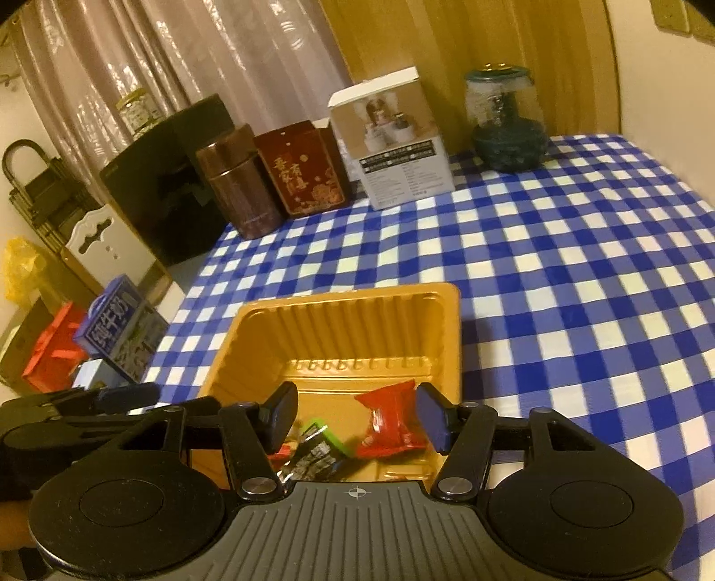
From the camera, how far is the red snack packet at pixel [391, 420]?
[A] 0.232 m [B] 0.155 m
[A]

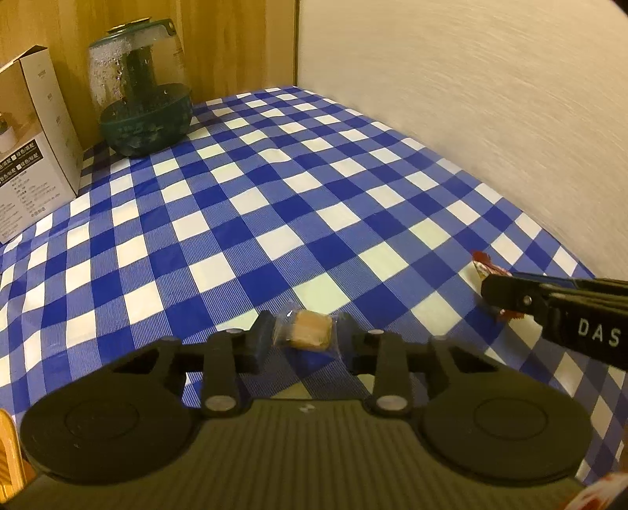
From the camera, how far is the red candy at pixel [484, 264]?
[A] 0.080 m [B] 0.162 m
[B]

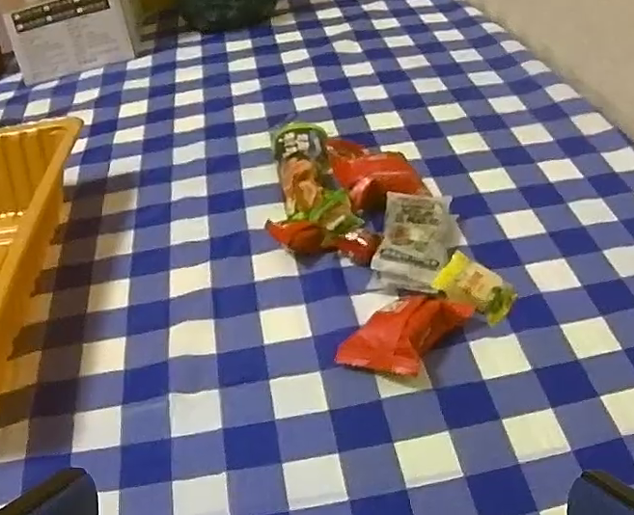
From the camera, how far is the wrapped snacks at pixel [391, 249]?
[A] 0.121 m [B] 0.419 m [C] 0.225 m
[B]

